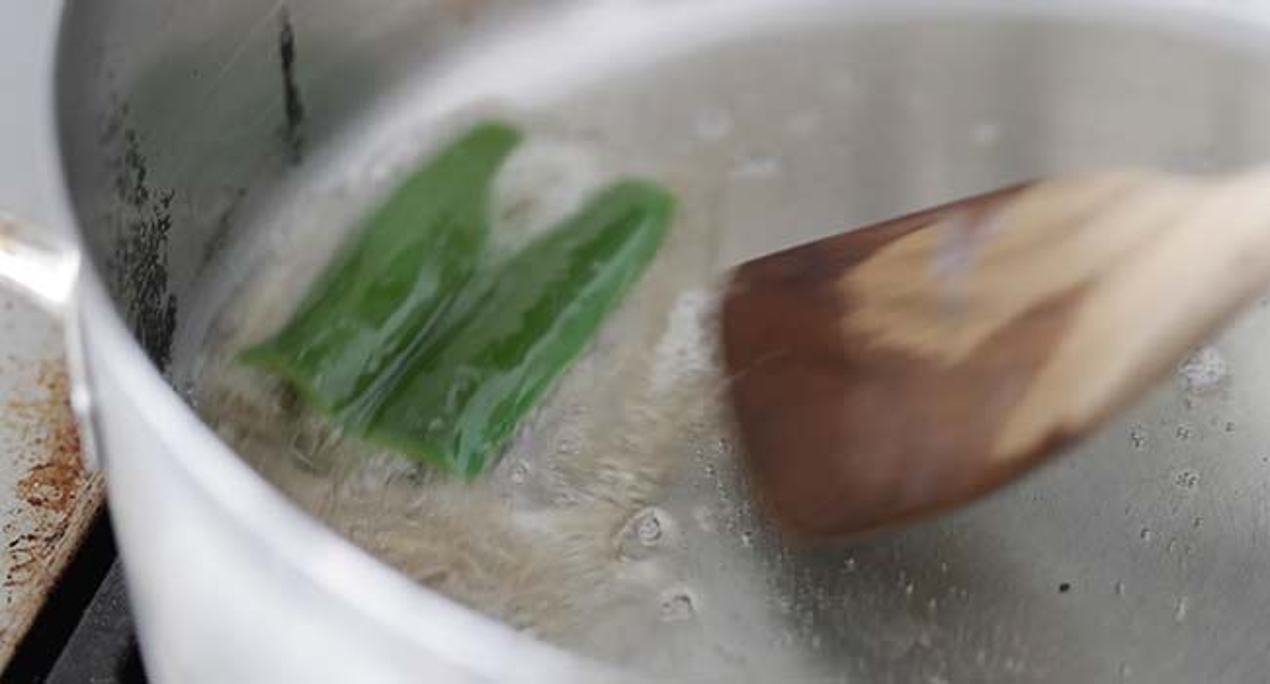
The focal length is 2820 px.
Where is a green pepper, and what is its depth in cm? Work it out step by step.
Pixel: (467, 327)
Opposite edges: (311, 401), (667, 225)
Apparent size = √((667 − 311)² + (401 − 225)²) = 397 px
Actual size ≈ 7.5 cm
Distance from the camera = focal length × actual size ÷ apparent size = 2820 × 7.5 ÷ 397 = 53.3 cm
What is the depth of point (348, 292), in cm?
54.3
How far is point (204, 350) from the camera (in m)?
0.541
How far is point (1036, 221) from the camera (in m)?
0.487
